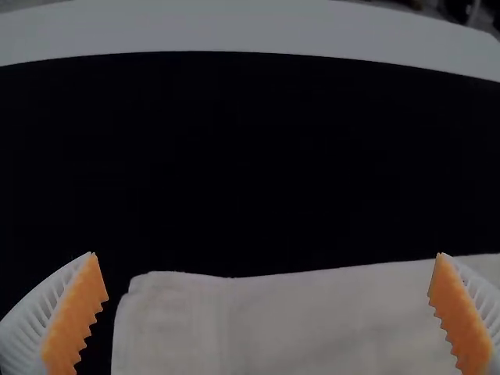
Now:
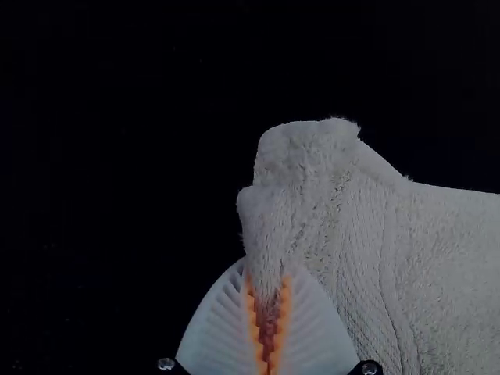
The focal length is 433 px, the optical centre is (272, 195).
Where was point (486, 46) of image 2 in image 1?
[323, 173]
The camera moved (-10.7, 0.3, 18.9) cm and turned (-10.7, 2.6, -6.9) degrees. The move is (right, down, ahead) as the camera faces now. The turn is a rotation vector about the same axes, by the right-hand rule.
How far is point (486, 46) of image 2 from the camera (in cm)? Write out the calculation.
Same point in image 1: (323, 173)
Lens distortion: too large to triangulate
Depth by eye ≈ 24.5 cm
